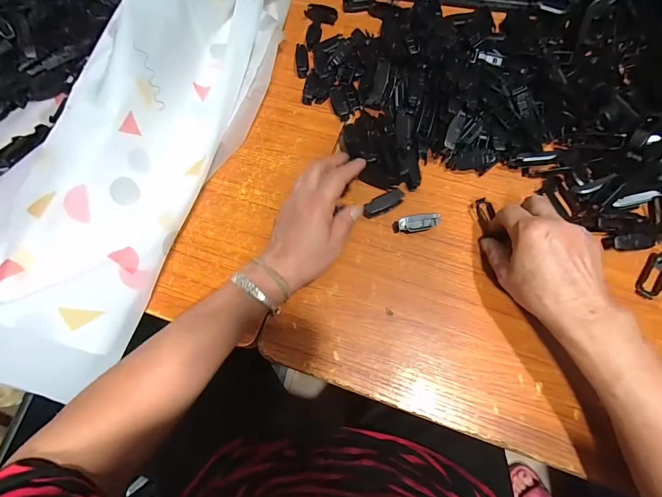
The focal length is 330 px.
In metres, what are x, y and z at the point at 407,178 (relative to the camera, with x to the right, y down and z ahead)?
(0.089, -0.082, 0.390)

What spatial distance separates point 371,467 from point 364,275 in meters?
0.200

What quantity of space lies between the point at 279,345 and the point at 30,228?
267mm

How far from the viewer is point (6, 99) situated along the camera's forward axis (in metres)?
0.455

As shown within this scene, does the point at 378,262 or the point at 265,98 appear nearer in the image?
the point at 378,262

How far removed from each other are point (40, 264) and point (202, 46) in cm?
34.2

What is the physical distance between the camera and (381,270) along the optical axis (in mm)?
370

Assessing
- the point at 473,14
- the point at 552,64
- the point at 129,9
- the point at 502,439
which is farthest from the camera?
the point at 473,14

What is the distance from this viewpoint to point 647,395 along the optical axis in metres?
0.238

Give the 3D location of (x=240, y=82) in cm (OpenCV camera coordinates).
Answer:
(-11.8, -21.7, 43.8)

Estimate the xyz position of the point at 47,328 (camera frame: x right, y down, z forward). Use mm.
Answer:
(-264, 74, 311)

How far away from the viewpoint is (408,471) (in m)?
0.363

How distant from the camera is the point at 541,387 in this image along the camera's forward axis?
32.3cm

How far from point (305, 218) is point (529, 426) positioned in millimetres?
287

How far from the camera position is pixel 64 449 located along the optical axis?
238 mm

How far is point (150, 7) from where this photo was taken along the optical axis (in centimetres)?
37.5

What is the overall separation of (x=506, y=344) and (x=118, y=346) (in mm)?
395

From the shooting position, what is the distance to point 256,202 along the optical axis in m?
0.405

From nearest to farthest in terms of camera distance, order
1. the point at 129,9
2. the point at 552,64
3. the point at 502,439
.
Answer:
the point at 502,439
the point at 129,9
the point at 552,64

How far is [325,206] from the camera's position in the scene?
331mm

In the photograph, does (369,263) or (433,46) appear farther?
(433,46)

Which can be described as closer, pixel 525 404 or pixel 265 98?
pixel 525 404

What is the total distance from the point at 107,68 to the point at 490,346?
0.498 metres
